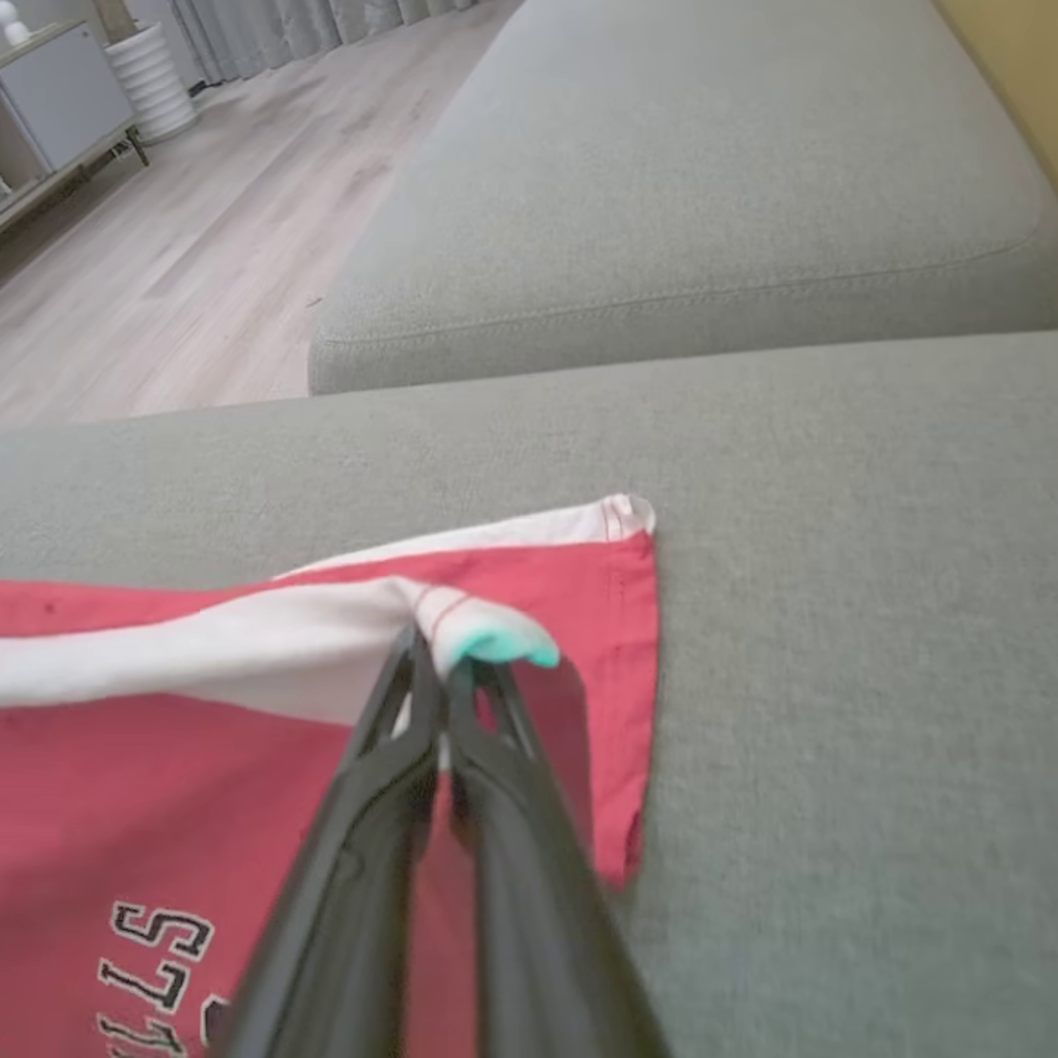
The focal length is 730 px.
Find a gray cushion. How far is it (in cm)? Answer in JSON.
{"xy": [719, 174], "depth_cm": 52.3}
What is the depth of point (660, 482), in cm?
30.3
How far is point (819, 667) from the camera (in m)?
0.227
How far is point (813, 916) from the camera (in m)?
0.185
